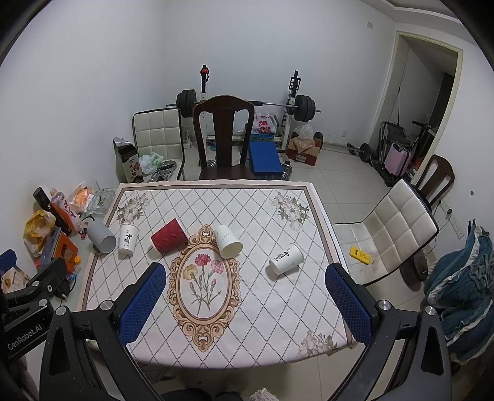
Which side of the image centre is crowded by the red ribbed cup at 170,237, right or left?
left
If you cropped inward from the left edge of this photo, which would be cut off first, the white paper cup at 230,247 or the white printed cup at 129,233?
the white printed cup
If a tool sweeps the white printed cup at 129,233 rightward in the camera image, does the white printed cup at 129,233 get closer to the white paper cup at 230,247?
yes
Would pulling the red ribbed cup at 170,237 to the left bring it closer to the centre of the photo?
no
